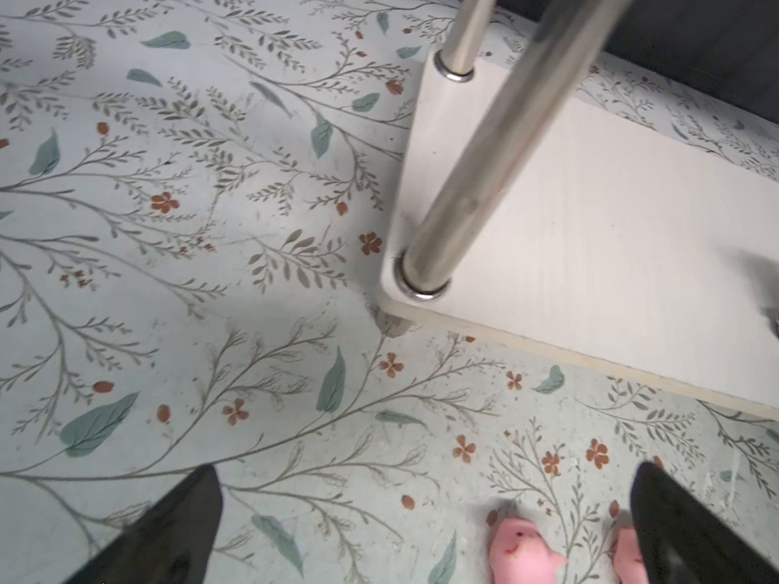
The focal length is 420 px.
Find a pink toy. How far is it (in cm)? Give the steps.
Location: (521, 559)
Opposite edges: (491, 568), (557, 568)
Span in the image = 557 - 491 = 66 px
Physical span ≈ 3.3 cm
Distance = focal length * physical span / span in the image = 420 * 3.3 / 66 = 21.0 cm
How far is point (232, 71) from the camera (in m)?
0.314
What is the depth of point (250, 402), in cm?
22.0
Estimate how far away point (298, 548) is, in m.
0.199
